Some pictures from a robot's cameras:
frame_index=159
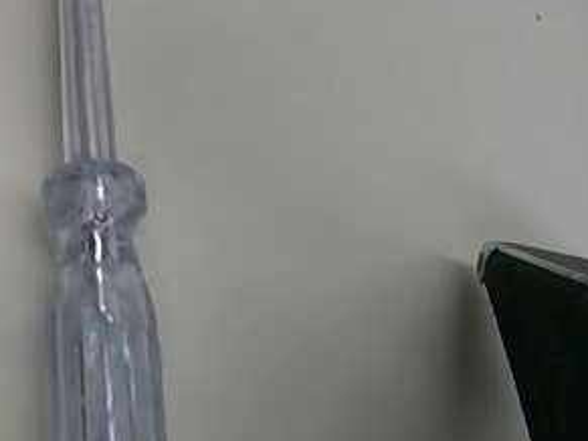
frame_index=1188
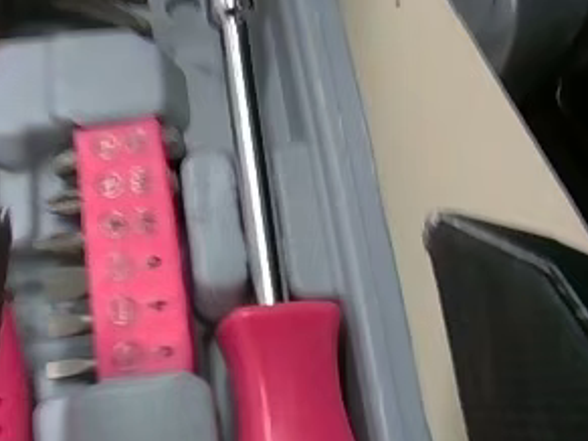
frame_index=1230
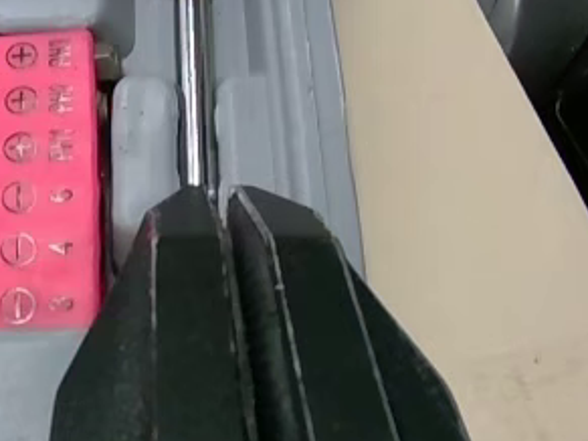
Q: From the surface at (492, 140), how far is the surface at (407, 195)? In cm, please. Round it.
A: ~2 cm
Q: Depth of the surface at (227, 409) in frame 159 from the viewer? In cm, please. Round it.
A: ~10 cm
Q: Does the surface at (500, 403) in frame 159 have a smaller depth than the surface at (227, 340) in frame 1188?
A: yep
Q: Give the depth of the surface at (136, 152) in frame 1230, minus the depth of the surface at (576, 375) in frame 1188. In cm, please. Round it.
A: 4 cm
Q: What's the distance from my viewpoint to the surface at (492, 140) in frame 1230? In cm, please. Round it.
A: ~15 cm
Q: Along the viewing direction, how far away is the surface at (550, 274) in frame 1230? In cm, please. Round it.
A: ~14 cm
